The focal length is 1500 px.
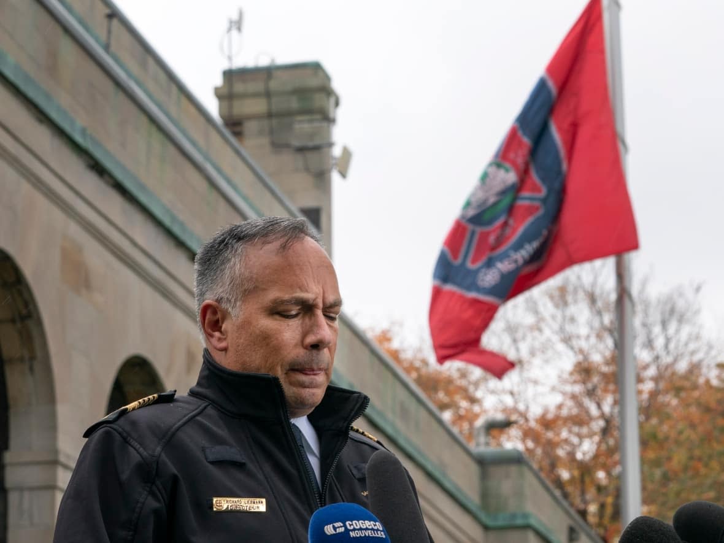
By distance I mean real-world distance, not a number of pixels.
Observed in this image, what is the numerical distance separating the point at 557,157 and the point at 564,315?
79.3 ft

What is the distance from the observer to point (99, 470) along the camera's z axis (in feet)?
9.62

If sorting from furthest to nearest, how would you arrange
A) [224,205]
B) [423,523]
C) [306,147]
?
[306,147]
[224,205]
[423,523]

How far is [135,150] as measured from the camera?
1158 centimetres

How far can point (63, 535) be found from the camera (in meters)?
2.84

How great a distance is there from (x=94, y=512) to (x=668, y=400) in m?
34.5

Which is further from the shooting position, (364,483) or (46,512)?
(46,512)

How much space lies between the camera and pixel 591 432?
121ft

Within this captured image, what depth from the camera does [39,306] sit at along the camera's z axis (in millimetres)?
9969

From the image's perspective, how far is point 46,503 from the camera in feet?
33.0

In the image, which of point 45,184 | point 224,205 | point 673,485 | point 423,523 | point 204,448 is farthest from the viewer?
point 673,485

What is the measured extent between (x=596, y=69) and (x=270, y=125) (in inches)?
297

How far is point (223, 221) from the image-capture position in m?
13.7

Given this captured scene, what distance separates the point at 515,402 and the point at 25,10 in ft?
97.0

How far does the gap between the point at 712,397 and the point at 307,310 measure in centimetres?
3153

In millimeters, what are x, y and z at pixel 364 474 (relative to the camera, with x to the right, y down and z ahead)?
(5, 454, 3346)

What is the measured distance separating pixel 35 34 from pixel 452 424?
31.4m

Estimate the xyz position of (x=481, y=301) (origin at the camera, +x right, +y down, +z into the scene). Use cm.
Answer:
(109, 27, 1368)

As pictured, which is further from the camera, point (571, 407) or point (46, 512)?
point (571, 407)

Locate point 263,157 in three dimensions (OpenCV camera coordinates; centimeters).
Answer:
(-138, -160, 2098)

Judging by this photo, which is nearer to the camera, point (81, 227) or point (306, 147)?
point (81, 227)

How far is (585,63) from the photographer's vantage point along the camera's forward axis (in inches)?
567

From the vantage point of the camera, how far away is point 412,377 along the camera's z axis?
42.0m
